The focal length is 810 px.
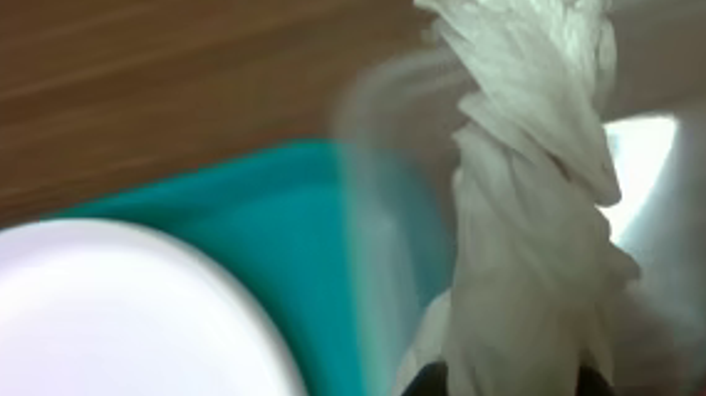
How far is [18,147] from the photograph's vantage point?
0.35 m

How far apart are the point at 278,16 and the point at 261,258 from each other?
96 millimetres

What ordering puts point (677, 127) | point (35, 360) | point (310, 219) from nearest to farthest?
1. point (677, 127)
2. point (310, 219)
3. point (35, 360)

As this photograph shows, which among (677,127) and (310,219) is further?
(310,219)

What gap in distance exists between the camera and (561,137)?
0.10m

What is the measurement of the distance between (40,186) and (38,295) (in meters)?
0.05

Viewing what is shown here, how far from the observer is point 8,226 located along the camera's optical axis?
35.0 centimetres

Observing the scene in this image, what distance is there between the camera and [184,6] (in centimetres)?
34.0

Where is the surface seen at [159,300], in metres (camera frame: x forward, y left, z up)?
(0.313, 0.067, -0.036)

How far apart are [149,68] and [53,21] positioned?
5.1 cm

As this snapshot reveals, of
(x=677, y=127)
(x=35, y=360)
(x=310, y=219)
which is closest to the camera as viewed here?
(x=677, y=127)

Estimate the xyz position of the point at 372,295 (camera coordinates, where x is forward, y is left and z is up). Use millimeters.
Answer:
(203, -6, -24)

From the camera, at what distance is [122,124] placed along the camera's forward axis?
341mm

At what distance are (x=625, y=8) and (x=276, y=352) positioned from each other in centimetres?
16.7

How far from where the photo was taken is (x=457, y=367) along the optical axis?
95mm

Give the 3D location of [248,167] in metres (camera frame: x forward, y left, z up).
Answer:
(0.306, 0.036, 0.012)

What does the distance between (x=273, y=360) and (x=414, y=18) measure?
13.5 centimetres

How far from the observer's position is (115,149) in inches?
13.39

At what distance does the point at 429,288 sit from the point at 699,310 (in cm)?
11.3

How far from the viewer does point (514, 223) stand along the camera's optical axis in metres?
0.10

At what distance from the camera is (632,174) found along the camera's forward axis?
0.28m

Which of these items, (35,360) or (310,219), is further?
(35,360)
